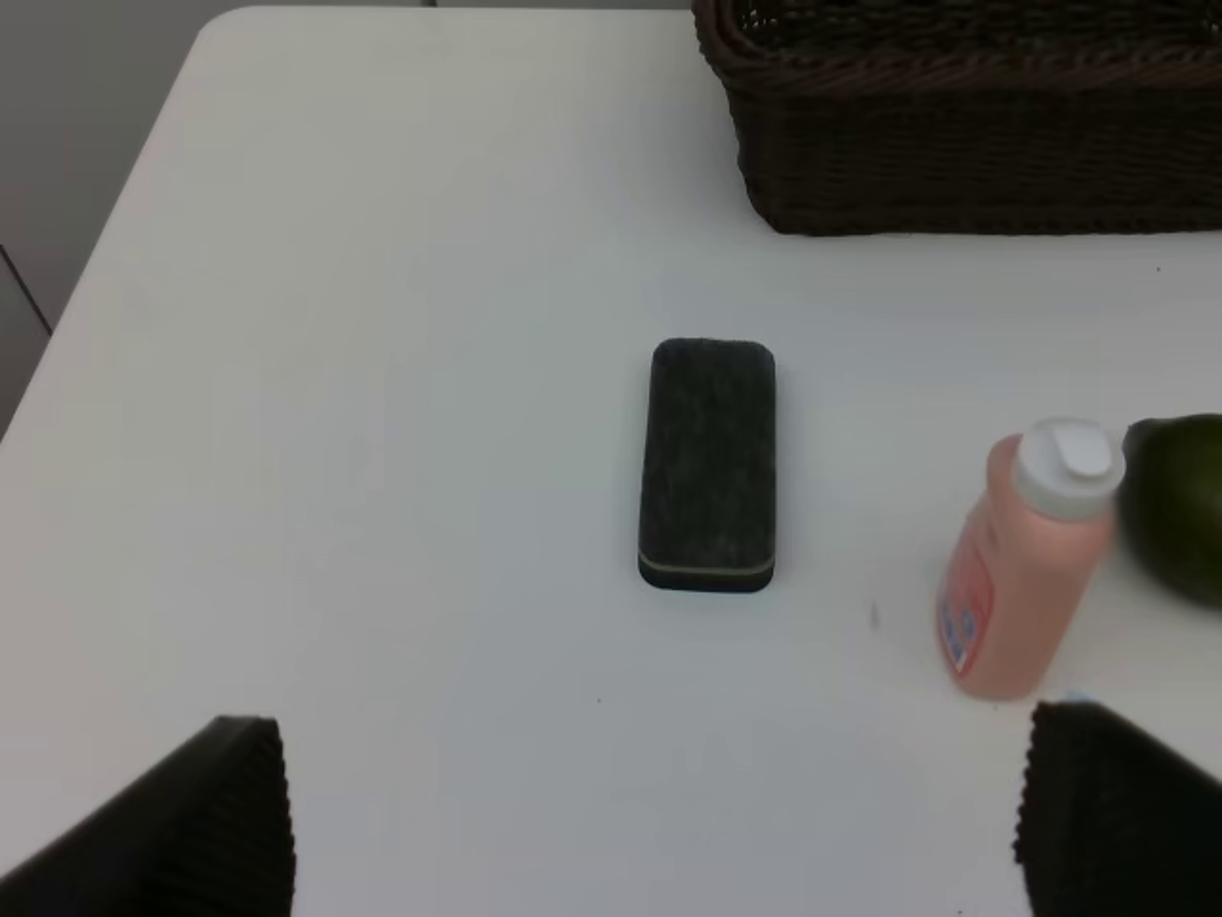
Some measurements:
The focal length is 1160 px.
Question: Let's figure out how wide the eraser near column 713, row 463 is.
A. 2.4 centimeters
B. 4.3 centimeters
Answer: B

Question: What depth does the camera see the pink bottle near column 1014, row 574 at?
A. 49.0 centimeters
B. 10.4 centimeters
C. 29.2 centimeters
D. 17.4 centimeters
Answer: C

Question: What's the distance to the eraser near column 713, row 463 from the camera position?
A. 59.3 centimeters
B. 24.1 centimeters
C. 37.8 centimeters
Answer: C

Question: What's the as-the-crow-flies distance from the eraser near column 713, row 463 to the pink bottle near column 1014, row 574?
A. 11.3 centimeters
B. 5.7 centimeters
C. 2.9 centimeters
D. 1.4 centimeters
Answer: A

